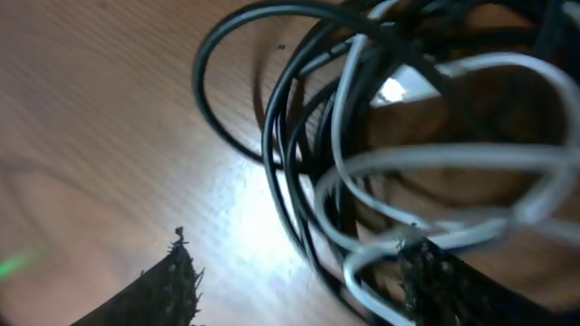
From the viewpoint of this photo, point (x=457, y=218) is 5.0 in away.
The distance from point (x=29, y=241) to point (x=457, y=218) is 11.5 in.
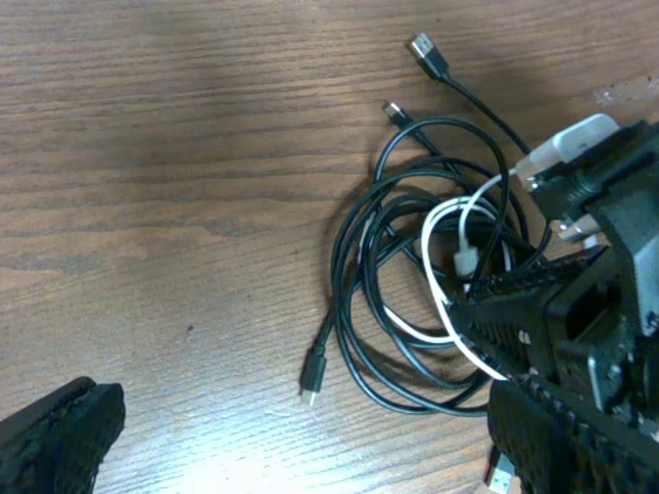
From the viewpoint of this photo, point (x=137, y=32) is 10.3 in away.
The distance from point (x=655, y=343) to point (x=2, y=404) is 11.3 in.
